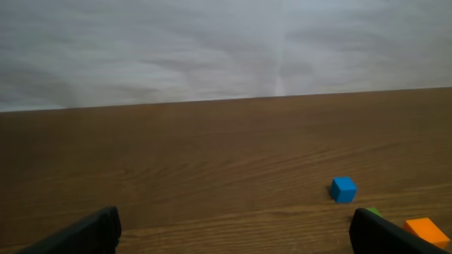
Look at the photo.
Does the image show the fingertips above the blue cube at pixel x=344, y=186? No.
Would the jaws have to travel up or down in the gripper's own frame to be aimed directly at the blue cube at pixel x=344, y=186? In the gripper's frame, pointing straight at the blue cube at pixel x=344, y=186 requires the gripper to move down.
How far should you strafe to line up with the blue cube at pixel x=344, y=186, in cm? Estimate: 15.3 cm to the right.
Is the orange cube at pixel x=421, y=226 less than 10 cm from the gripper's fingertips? No.
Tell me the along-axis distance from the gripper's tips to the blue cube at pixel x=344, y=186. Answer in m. 0.226 m ahead.
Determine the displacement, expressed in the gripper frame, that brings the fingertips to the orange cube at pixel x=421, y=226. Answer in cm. It's 18.2 cm to the right, 11.5 cm down and 11.4 cm forward in the gripper's frame.
